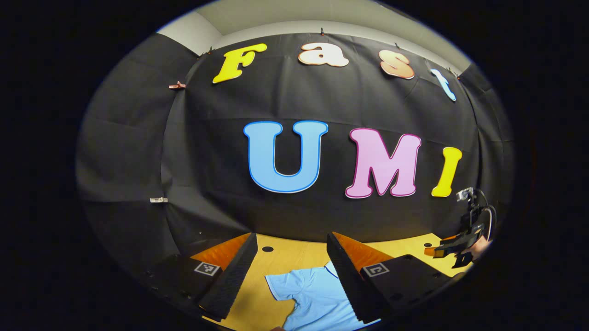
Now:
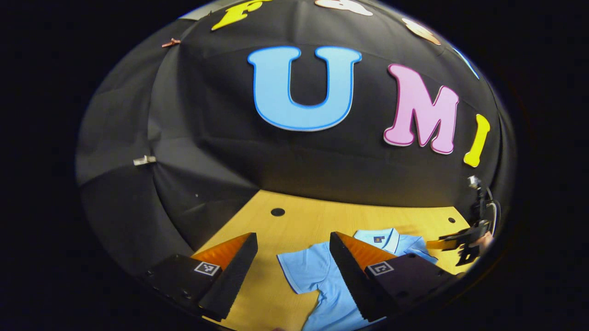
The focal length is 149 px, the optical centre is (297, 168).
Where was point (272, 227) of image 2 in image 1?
[262, 259]
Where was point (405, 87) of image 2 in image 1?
[363, 149]
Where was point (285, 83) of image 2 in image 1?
[271, 156]
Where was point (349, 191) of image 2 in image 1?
[323, 234]
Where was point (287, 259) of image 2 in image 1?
[273, 278]
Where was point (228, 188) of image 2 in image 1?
[226, 229]
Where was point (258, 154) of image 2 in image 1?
[252, 206]
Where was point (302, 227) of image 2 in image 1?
[286, 261]
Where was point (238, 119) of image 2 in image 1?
[237, 179]
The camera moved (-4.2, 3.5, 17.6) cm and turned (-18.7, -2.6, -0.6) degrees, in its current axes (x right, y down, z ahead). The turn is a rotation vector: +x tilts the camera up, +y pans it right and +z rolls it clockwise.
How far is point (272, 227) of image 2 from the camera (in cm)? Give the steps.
Match in image 1: (262, 259)
Lens distortion: too large to triangulate
Estimated depth ≈ 45.2 cm
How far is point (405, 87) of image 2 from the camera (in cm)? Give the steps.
Match in image 1: (363, 149)
Lens distortion: too large to triangulate
Estimated depth ≈ 28.4 cm
